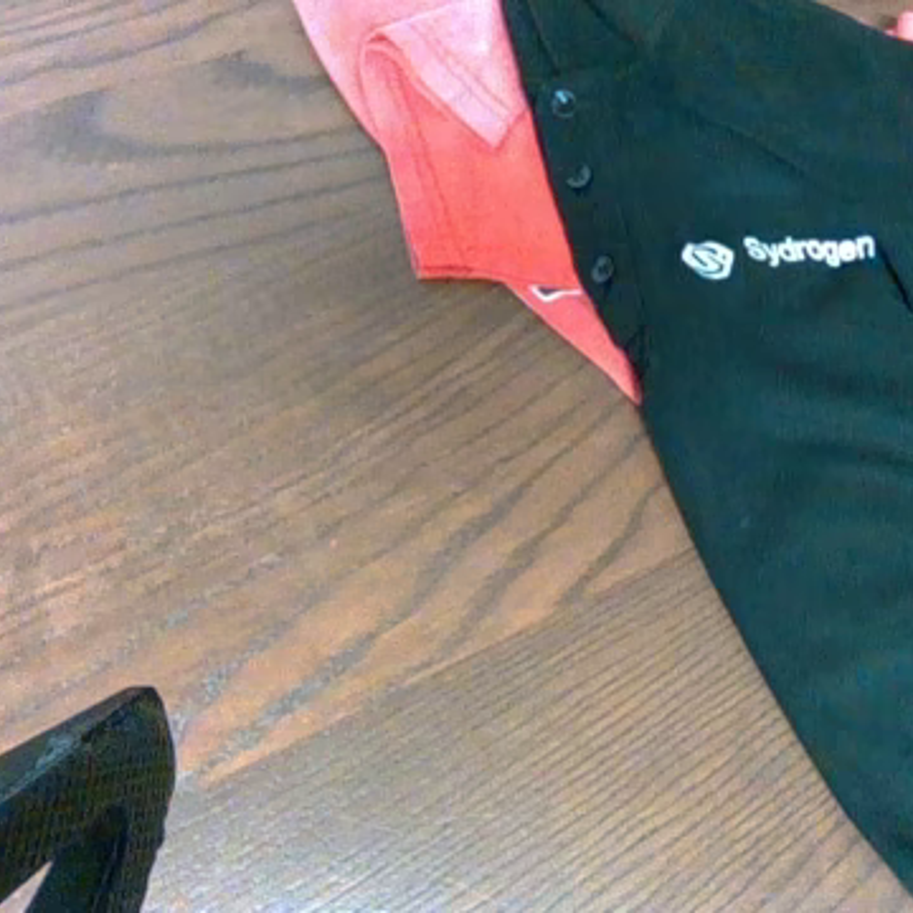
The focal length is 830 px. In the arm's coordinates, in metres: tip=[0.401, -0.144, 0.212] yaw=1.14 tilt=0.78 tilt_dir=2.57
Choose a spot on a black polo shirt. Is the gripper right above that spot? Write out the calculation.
Black polo shirt: at (891, 295)
Spot straight below the gripper: (480, 748)
Gap right in the image ≈ 0.167 m
Gap up in the image ≈ 0.186 m
Image right, in the arm's axes = (cos(yaw), sin(yaw)) = (cos(1.14), sin(1.14)) = (0.418, 0.909)
Image up, in the arm's axes = (-sin(yaw), cos(yaw)) = (-0.909, 0.418)
Move = gap right · image right + gap up · image up = 0.167 · (0.418, 0.909) + 0.186 · (-0.909, 0.418) = (-0.099, 0.230) m
Target = tip + move = (0.401, -0.144) + (-0.099, 0.230) = (0.302, 0.086) m
Length of the move = √((-0.099)² + 0.230²) = 0.250 m
Lined up (within 0.02 m)? 0.250 ≥ 0.02, so no
